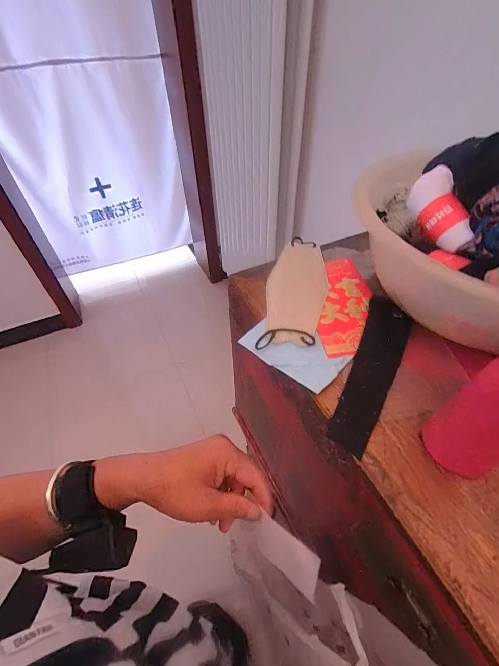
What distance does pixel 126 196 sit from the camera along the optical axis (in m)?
1.685

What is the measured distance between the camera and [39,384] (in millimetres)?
1482

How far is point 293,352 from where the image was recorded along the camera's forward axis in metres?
0.329

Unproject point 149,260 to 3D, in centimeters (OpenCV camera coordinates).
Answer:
(-62.6, -45.6, 192.6)

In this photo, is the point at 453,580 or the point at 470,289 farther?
the point at 470,289

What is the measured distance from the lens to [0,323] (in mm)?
1543

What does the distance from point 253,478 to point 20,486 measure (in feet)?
0.699

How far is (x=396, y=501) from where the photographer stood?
0.777 ft

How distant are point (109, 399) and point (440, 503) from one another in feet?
5.452

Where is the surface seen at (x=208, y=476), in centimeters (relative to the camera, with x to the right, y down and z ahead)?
(-3.6, 12.6, 27.0)

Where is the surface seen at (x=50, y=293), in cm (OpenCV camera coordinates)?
(-99.7, -19.6, 153.9)

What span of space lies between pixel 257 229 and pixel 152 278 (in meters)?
0.954

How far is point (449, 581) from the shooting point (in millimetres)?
204

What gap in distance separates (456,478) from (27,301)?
5.957 ft

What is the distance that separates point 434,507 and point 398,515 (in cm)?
2.8

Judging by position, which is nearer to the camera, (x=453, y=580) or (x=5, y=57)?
(x=453, y=580)

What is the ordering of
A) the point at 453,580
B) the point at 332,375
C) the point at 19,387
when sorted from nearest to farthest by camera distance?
the point at 453,580 < the point at 332,375 < the point at 19,387

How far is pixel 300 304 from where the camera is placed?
419 mm

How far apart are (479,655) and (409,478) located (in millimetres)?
107

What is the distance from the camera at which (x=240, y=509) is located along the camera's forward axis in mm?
278

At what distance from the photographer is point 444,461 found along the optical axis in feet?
0.816

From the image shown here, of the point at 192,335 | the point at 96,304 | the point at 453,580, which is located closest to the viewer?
the point at 453,580

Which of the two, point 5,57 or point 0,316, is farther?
point 0,316
